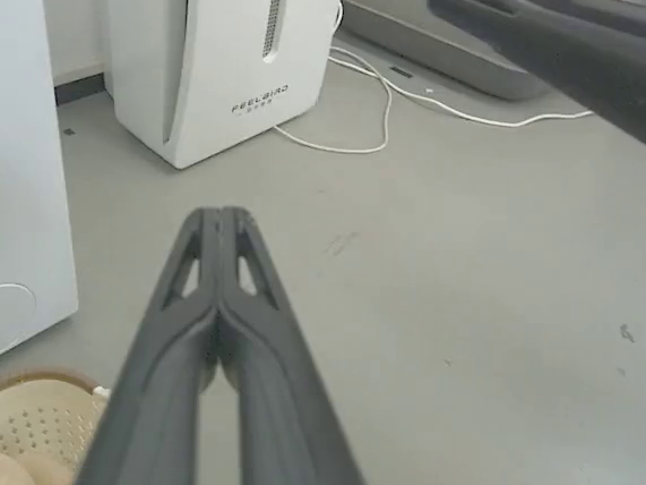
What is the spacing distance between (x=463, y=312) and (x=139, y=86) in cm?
63.7

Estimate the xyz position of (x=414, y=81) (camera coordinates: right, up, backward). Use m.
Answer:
(0.219, 0.398, -1.391)

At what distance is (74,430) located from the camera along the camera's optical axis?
504 millimetres

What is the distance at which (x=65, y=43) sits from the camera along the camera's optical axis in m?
0.96

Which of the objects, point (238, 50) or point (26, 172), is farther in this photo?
point (238, 50)

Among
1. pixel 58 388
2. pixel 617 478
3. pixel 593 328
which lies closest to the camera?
pixel 58 388

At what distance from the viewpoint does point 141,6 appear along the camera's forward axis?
82.0 cm

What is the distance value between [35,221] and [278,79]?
0.55 metres

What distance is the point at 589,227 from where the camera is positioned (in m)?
1.07

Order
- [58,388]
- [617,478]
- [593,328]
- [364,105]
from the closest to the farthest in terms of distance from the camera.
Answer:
[58,388] → [617,478] → [593,328] → [364,105]

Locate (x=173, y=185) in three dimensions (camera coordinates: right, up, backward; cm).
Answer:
(-25.8, 9.6, -92.4)

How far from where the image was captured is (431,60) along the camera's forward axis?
141.9cm

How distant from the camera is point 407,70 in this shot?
142.6 centimetres

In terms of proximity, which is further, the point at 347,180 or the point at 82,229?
the point at 347,180

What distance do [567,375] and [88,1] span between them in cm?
98.8

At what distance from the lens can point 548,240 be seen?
102.2 cm

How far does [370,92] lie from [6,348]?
965 mm

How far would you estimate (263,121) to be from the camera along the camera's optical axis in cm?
102.1

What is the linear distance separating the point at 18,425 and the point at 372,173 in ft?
2.46

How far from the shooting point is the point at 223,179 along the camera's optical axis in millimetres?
966

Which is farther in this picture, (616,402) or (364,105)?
(364,105)

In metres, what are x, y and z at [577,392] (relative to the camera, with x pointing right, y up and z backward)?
(0.325, -0.194, -0.800)

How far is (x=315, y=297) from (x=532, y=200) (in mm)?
512
